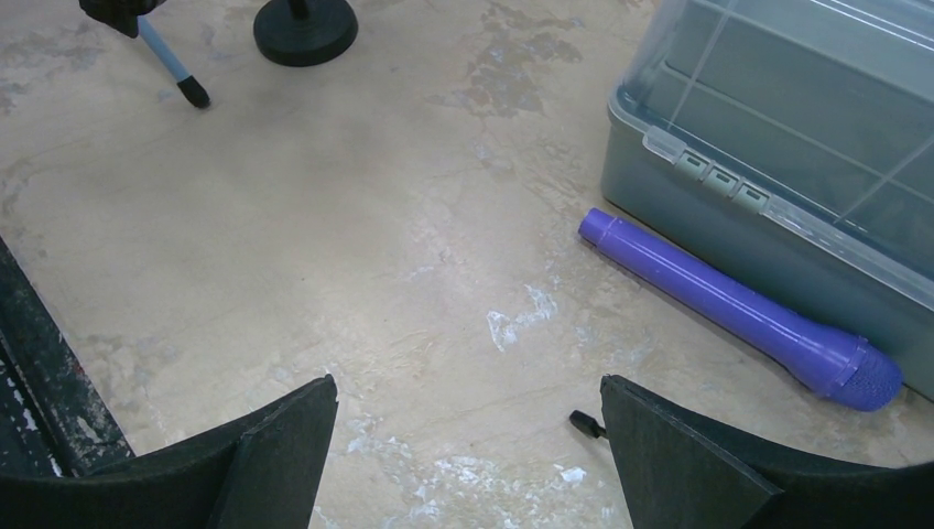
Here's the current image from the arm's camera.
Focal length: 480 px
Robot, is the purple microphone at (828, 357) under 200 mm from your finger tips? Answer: no
